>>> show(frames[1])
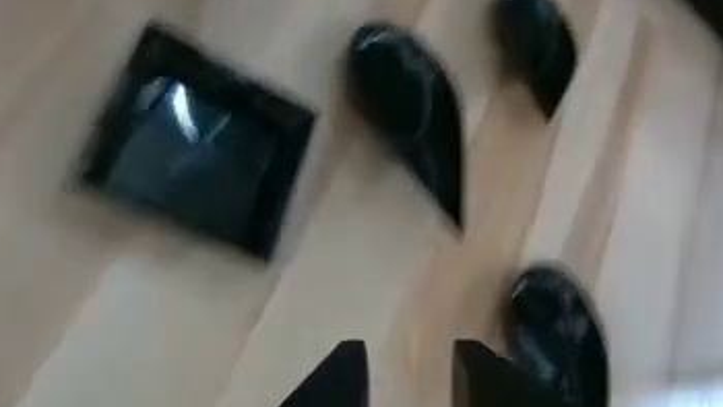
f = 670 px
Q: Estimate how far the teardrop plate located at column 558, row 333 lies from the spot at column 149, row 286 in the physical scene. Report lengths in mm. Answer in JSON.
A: {"result_mm": 157}
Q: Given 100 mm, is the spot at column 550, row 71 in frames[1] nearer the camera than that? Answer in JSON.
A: {"result": false}
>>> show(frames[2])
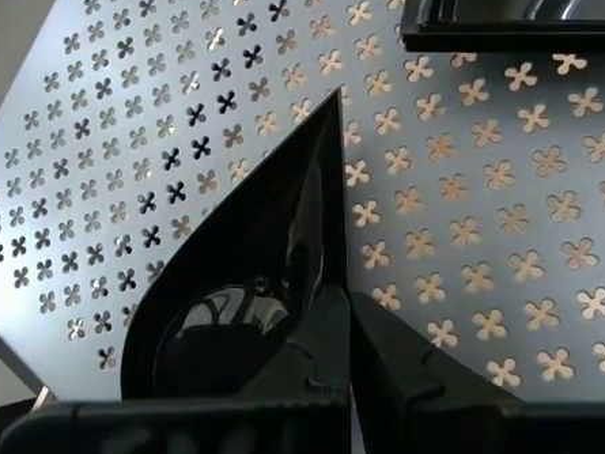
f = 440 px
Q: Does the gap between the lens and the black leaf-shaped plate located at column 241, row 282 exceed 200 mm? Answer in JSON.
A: {"result": false}
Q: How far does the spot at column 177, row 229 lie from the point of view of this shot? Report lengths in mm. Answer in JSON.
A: {"result_mm": 145}
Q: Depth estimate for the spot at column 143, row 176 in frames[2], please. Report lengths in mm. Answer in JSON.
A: {"result_mm": 152}
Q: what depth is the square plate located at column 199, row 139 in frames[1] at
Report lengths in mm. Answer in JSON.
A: {"result_mm": 215}
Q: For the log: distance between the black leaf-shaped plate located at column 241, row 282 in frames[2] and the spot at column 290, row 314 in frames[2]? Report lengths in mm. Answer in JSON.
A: {"result_mm": 19}
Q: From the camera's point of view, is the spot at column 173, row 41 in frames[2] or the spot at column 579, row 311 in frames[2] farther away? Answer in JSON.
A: {"result": "spot at column 173, row 41 in frames[2]"}
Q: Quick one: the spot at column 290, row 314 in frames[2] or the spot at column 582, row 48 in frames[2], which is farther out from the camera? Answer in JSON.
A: {"result": "spot at column 290, row 314 in frames[2]"}
